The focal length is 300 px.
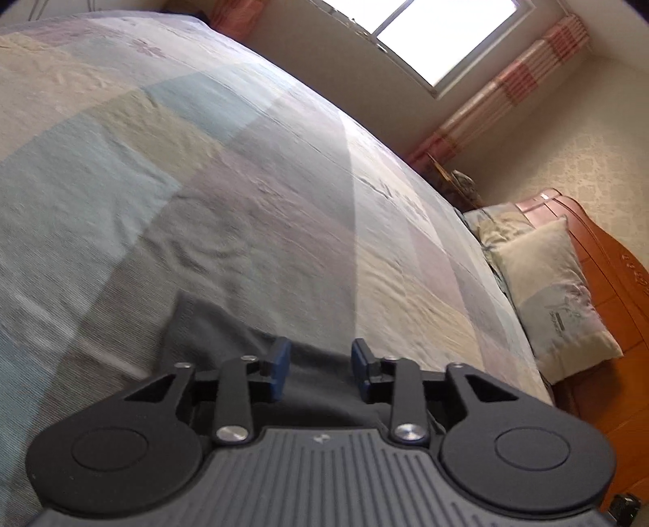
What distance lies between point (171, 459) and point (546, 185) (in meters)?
2.233

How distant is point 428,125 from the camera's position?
6.841ft

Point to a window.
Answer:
(441, 36)

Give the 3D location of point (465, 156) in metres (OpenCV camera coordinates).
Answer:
(1.192, -0.972, 2.163)

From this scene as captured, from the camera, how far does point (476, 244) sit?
49.89 inches

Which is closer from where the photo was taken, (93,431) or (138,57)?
(93,431)

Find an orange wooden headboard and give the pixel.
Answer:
(609, 259)

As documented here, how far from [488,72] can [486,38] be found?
1.039 feet

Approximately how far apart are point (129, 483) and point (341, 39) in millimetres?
2414

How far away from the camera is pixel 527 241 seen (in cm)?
106.8

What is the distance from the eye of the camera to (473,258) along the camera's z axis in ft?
3.303

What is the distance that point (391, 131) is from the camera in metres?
2.146

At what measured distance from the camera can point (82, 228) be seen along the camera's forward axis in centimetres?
18.0

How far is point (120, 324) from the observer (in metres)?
0.168

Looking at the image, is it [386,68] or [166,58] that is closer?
[166,58]

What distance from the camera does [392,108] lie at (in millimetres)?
2033

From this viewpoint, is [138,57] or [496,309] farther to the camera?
[496,309]

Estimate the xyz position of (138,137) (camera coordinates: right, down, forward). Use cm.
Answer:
(-21.2, -15.9, 27.9)

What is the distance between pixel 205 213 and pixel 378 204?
433mm
